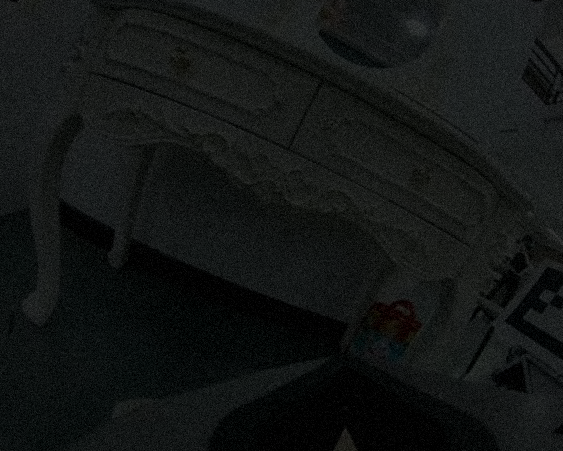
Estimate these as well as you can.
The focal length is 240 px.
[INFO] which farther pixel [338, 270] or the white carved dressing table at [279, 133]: pixel [338, 270]
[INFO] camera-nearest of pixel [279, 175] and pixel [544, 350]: pixel [544, 350]
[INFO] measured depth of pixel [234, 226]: 841 mm
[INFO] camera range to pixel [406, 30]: 627 mm
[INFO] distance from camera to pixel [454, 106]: 628 mm
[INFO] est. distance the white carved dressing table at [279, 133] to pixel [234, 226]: 528 mm
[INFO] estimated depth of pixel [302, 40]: 586 mm
